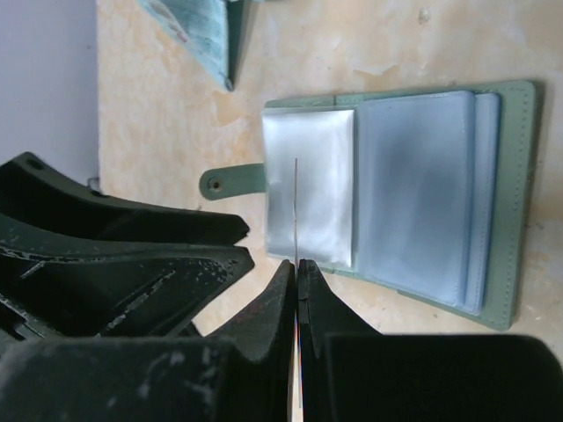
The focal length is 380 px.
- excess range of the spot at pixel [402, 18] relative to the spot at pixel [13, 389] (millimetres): 144
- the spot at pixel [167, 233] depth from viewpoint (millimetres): 210
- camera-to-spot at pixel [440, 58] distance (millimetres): 165
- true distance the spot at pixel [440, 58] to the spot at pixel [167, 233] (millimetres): 161
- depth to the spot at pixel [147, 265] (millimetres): 173
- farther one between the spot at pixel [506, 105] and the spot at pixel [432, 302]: spot at pixel [432, 302]
